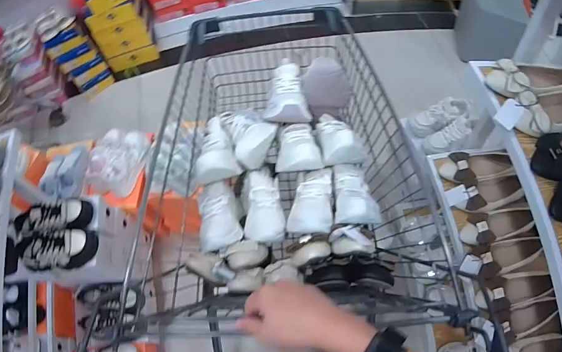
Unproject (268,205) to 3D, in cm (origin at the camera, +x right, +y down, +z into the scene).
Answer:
(-2.6, 6.2, 80.0)

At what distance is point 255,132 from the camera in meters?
0.82

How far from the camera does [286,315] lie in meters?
0.35

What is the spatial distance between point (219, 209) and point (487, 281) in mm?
666

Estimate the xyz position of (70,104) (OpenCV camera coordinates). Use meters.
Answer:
(-1.076, -0.419, 1.774)

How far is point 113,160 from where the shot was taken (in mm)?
1110

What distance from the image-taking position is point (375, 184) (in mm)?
807

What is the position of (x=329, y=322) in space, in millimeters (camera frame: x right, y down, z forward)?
(47, 131, 329)

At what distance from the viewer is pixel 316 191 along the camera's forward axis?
783 mm

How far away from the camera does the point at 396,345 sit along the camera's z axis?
1.022ft

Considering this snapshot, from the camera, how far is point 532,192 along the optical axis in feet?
1.88

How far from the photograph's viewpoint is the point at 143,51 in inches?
72.60

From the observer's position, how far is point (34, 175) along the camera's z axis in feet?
3.61
